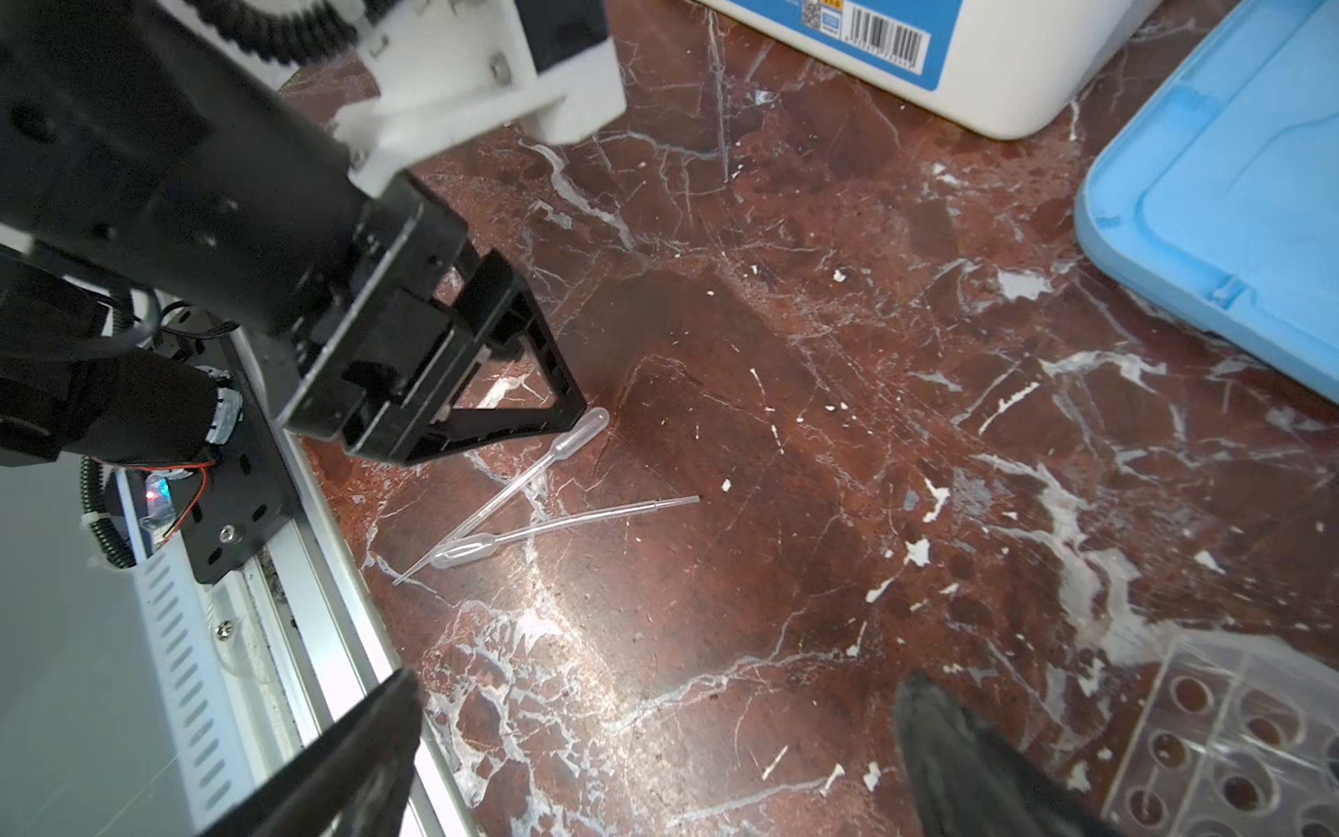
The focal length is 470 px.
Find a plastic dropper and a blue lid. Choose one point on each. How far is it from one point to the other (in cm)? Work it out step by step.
Plastic dropper: at (467, 550), depth ≈ 24.1 cm
Blue lid: at (1206, 216), depth ≈ 19.7 cm
Offset in the image plane ≈ 35.6 cm
Depth offset = 24.1 - 19.7 = 4.4 cm
Straight-line distance = √(offset in the image plane² + depth offset²) = √(35.6² + 4.4²) = 35.9 cm
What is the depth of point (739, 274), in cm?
25.3
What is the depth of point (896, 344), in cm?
22.2
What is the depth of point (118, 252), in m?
0.103
